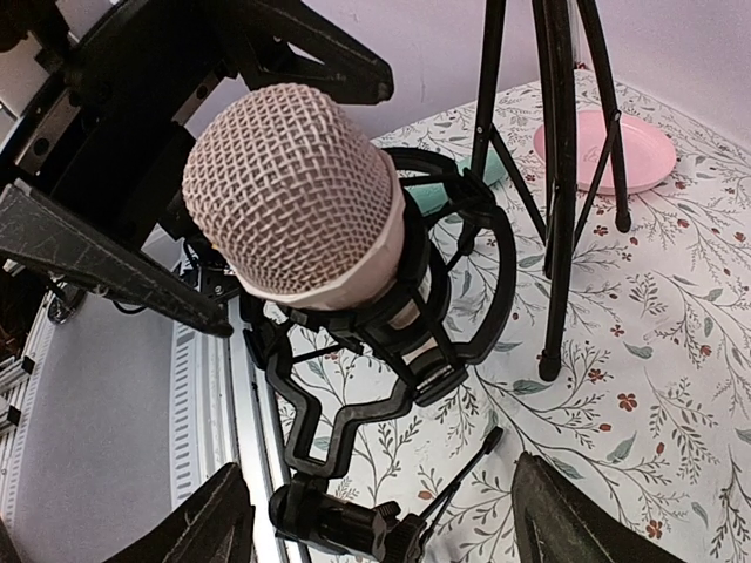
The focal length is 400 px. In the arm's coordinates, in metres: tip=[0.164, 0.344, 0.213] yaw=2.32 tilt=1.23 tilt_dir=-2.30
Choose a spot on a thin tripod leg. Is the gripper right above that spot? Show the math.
Thin tripod leg: pixel (618, 169)
Spot straight below the gripper: (462, 548)
Gap right in the image ≈ 0.200 m
Gap up in the image ≈ 0.256 m
Image right, in the arm's axes = (cos(yaw), sin(yaw)) = (cos(2.32), sin(2.32)) = (-0.681, 0.732)
Image up, in the arm's axes = (-sin(yaw), cos(yaw)) = (-0.732, -0.681)
Move = gap right · image right + gap up · image up = 0.200 · (-0.681, 0.732) + 0.256 · (-0.732, -0.681) = (-0.324, -0.028) m
Goal = tip + move = (0.164, 0.344) + (-0.324, -0.028) = (-0.160, 0.316) m
Distance to move = √((-0.324)² + (-0.028)²) = 0.325 m
Lined up (within 0.02 m)? 0.325 ≥ 0.02, so no
